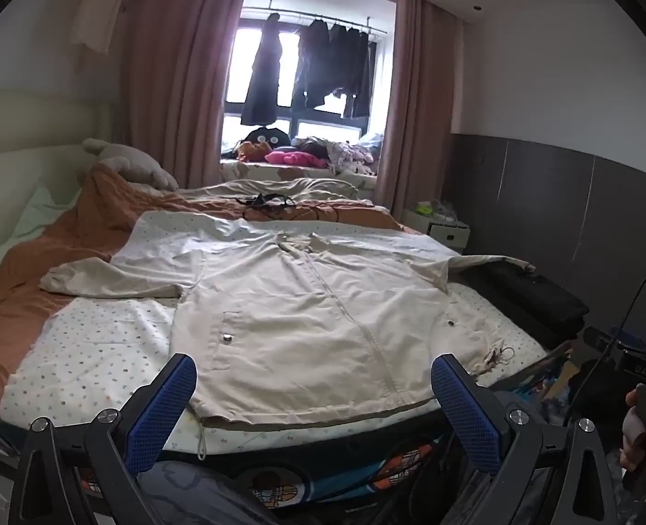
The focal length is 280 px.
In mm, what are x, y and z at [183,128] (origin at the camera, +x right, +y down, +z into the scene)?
(-902, -895, 1551)

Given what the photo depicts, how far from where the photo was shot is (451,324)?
59.1cm

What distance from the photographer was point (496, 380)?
44.7cm

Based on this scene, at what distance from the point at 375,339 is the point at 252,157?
2.016 m

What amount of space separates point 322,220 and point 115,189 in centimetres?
89.4

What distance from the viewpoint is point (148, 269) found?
0.677 metres

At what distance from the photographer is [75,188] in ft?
3.391

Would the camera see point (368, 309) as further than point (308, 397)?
Yes

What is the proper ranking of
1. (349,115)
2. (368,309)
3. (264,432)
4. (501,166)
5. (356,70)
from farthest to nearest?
(349,115) → (356,70) → (501,166) → (368,309) → (264,432)

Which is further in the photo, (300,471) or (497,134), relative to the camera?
(497,134)

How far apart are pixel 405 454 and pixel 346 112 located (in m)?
2.644

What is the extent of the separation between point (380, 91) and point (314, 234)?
7.254 feet

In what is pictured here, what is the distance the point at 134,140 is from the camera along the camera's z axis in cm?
146.3

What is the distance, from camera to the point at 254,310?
556 mm

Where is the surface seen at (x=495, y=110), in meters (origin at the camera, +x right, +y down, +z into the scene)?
(1.342, -1.183, 1.657)

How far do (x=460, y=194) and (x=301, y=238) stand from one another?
167.3 cm

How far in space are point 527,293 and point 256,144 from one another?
223.8cm

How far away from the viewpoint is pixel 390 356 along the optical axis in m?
0.445

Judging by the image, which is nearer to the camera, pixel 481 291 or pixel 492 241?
pixel 481 291

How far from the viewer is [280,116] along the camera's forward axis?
8.495ft

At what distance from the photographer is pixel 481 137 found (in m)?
1.823

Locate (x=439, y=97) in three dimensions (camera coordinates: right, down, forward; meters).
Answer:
(0.973, -1.371, 1.919)

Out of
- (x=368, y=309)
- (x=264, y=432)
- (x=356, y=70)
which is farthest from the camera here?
(x=356, y=70)
